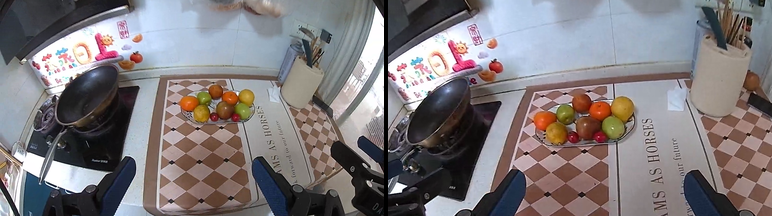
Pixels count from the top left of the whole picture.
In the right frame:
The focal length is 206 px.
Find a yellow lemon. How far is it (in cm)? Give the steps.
Location: (622, 109)
Endpoints: (612, 101), (632, 114)
Size in pixels = √((632 − 612)² + (114 − 101)²) = 24 px
True size ≈ 6.2 cm
Distance from the camera = focal length × true size / size in pixels = 206 × 6.2 / 24 = 53.2 cm
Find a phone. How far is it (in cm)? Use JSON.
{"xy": [767, 108], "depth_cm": 52.6}
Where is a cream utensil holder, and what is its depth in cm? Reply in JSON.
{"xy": [721, 80], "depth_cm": 46.1}
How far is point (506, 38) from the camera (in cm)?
60.1
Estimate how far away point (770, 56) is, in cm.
55.9
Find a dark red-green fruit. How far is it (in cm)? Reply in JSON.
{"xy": [587, 127], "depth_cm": 49.9}
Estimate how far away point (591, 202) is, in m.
0.42
